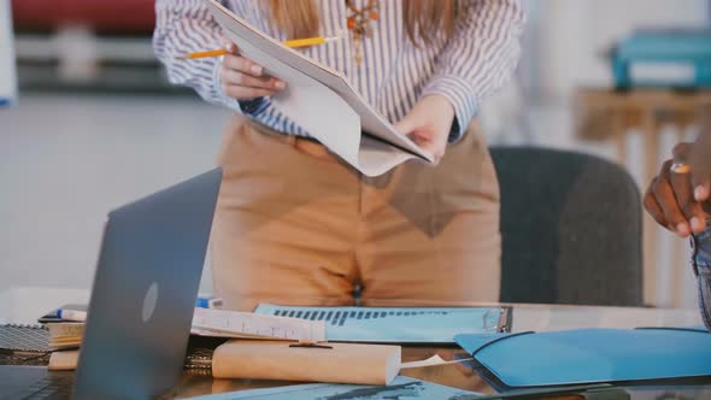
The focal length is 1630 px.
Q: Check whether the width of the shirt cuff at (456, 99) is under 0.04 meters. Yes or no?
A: No
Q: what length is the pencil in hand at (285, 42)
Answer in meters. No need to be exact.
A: ~0.2 meters
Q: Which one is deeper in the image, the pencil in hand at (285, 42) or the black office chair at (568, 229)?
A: The black office chair
